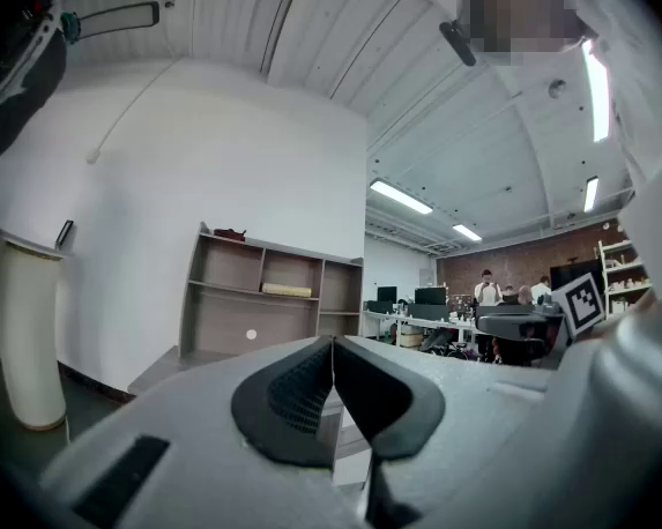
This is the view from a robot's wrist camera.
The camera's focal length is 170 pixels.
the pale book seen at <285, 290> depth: 2.5 ft
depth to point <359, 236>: 4.0 ft
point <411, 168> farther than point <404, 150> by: 0.9 ft
